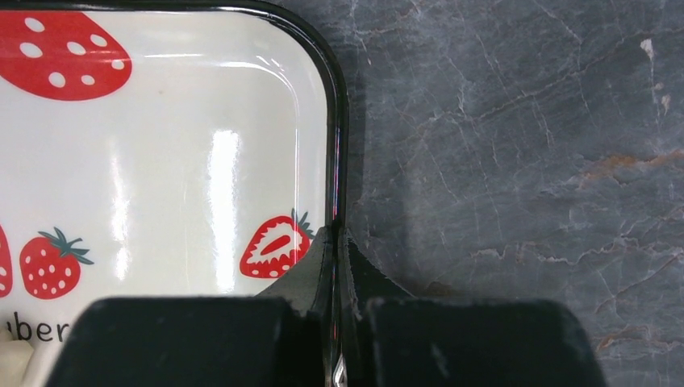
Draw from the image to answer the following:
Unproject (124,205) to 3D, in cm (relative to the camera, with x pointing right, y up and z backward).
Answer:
(-10.5, -0.5, -16.9)

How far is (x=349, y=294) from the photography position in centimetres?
8.0

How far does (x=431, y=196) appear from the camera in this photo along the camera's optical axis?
0.532 ft

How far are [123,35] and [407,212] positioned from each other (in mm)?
149

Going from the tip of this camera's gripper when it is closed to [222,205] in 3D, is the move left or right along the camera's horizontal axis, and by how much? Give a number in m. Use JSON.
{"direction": "left", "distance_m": 0.055}

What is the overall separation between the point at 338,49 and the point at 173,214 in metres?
0.11

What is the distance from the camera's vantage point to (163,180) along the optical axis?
0.542 ft

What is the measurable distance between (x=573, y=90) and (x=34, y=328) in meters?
0.29

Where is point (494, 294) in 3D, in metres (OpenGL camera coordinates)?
(0.076, -0.049, -0.170)

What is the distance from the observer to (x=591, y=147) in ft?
0.51

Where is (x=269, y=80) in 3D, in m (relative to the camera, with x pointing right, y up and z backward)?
(-0.031, 0.051, -0.153)

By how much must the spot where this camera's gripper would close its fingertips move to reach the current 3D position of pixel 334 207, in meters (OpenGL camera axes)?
(-0.002, 0.011, -0.008)

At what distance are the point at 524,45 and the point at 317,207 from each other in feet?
0.38

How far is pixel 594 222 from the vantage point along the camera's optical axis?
0.16 m

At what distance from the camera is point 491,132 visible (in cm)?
15.5

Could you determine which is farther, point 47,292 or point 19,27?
point 47,292

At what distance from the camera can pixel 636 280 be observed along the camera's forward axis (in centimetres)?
16.4

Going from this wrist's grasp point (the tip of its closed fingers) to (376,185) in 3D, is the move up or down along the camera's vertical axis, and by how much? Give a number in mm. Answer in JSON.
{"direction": "up", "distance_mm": 21}

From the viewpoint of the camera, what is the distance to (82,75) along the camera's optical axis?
6.22 inches

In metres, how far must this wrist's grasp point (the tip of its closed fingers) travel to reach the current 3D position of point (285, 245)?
0.03

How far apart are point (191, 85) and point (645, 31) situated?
0.640 ft

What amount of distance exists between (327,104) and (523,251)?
114 millimetres

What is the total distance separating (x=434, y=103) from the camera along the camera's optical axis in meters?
0.15

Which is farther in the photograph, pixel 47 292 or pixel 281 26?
pixel 47 292

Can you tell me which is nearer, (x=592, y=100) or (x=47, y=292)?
(x=592, y=100)
